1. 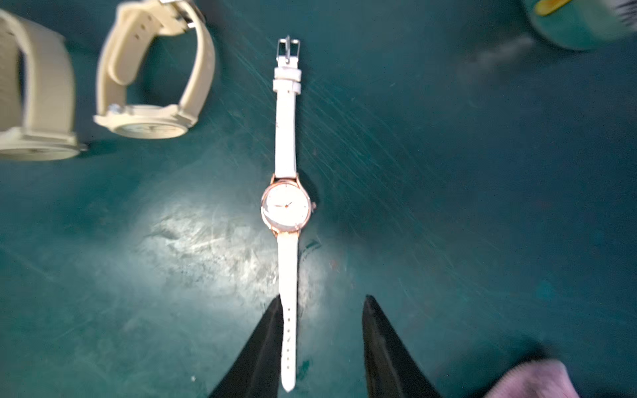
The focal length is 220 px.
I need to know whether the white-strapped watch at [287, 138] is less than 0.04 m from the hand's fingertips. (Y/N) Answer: N.
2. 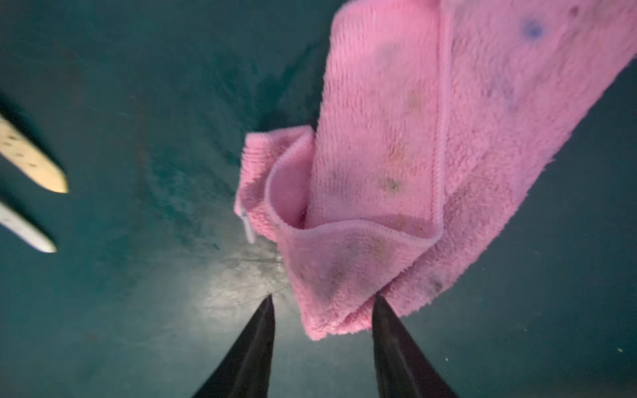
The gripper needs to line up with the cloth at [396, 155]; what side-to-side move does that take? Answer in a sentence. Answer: It's 0.035 m to the right.
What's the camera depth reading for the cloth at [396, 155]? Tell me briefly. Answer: 0.103 m.
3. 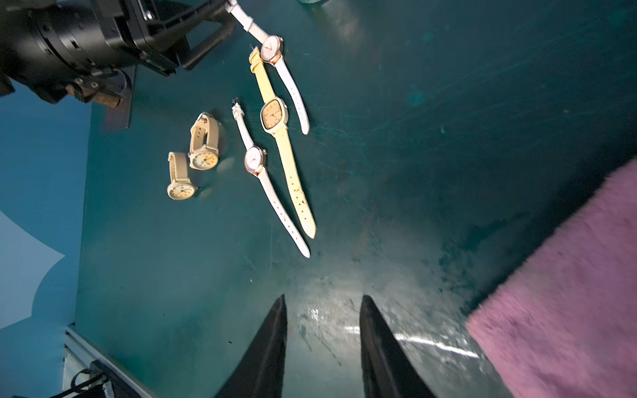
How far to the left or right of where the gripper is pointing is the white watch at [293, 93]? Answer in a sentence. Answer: It comes to 0.030 m to the left.
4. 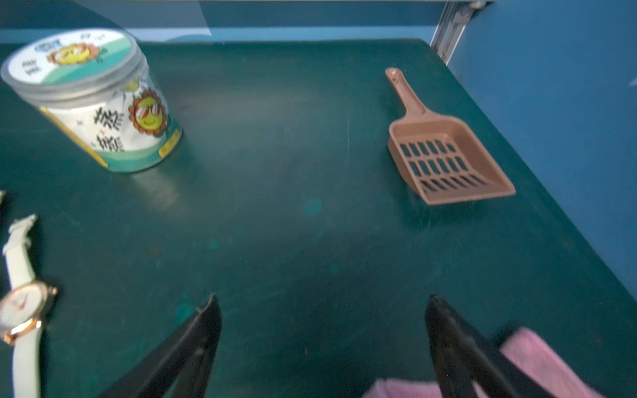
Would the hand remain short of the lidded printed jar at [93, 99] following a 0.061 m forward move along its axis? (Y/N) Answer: Y.
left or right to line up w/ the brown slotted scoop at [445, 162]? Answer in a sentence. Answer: I'd say right.
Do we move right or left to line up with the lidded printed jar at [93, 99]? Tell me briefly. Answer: Left, no doubt.
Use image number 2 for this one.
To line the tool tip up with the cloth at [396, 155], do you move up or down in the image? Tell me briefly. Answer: In the picture, up.
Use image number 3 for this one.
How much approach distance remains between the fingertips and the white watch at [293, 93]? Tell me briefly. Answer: 0.196 m from the fingertips.
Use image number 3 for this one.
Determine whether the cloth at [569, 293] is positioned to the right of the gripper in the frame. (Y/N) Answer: Y.
